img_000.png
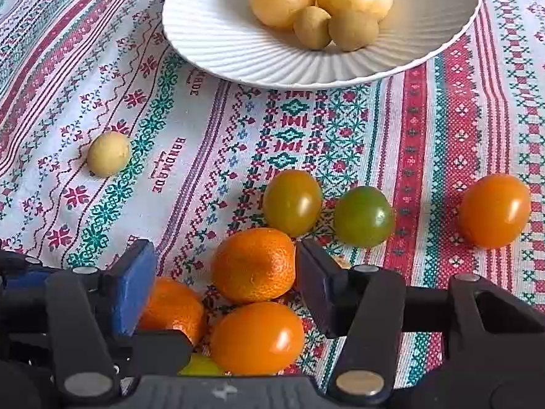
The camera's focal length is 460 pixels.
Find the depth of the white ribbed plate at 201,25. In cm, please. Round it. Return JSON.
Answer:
{"result_cm": 30}
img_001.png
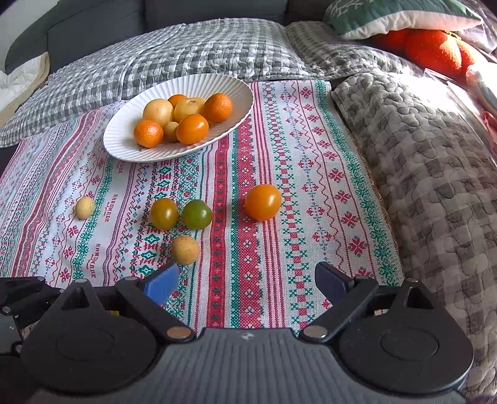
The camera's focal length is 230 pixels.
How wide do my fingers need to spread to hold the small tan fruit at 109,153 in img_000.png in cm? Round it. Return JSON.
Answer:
{"result_cm": 3}
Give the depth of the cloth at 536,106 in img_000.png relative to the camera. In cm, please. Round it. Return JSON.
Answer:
{"result_cm": 21}
